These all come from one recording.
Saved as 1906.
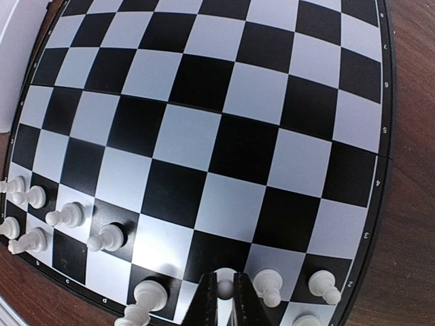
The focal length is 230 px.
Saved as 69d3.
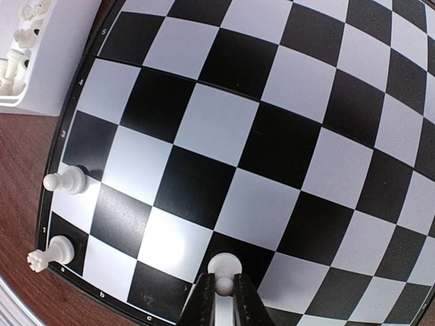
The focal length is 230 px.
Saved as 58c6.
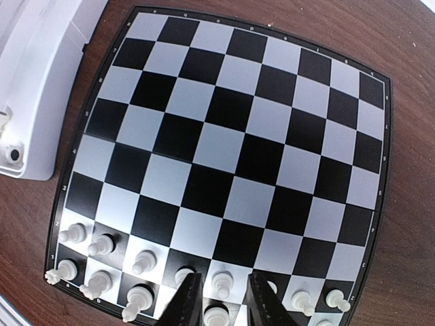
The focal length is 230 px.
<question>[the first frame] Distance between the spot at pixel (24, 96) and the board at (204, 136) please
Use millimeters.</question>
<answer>156mm</answer>
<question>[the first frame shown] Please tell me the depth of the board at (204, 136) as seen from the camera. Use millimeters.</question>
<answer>122mm</answer>
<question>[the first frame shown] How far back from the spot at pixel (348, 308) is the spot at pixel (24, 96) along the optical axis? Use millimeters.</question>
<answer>25mm</answer>
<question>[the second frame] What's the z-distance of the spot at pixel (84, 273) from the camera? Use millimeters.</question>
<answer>110mm</answer>
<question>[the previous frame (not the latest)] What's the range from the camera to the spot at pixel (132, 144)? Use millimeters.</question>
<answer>108mm</answer>
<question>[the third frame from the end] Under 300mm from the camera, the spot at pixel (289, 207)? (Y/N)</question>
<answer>Y</answer>
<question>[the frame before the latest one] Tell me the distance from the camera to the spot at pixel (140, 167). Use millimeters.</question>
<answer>107mm</answer>
